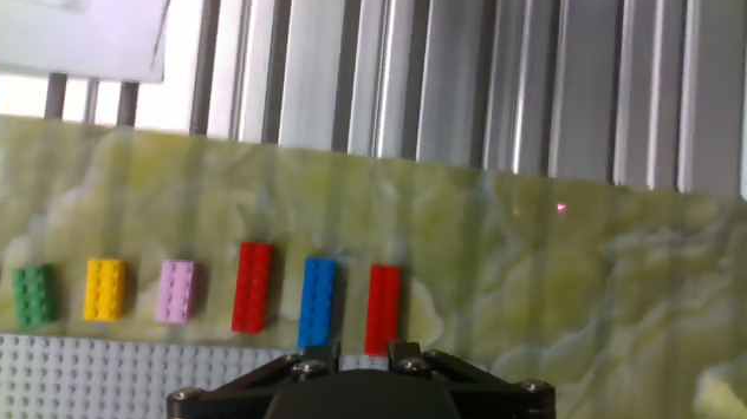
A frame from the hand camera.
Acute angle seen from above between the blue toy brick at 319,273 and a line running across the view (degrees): 85
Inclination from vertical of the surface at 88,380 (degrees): 90
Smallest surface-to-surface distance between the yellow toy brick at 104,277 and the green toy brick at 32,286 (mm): 18
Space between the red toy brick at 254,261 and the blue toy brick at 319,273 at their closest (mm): 18
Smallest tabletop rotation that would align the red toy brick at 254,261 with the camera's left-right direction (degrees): 84
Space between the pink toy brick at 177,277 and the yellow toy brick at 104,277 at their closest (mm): 18
